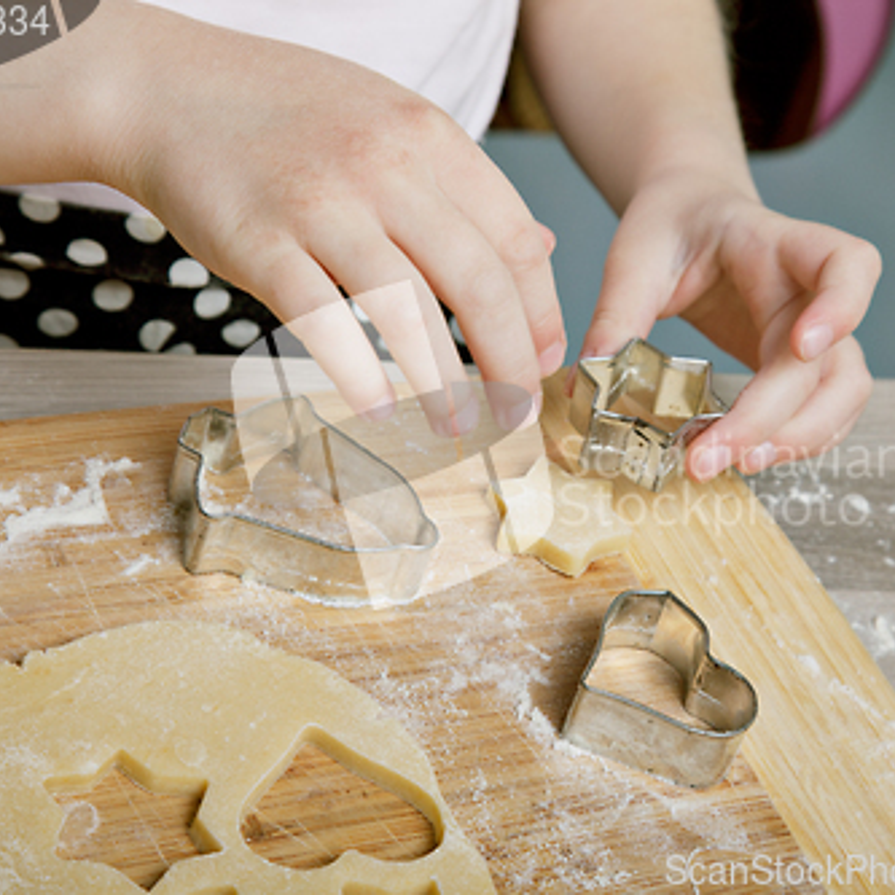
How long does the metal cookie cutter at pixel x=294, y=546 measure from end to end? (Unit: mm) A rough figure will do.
It's about 68 millimetres long.
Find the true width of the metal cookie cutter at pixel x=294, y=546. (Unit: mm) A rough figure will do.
It measures about 42 millimetres.
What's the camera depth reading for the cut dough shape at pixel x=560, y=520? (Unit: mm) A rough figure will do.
Roughly 371 millimetres from the viewpoint.
